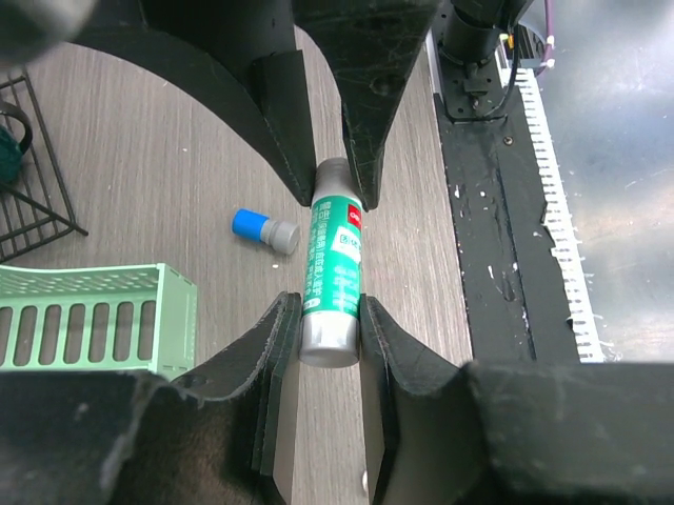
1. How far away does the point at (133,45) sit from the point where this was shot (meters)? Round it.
0.08
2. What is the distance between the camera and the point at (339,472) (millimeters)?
370
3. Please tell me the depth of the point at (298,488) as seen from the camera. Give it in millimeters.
366
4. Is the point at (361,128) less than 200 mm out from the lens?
yes
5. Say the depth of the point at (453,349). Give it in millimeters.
404
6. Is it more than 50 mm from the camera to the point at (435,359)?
yes
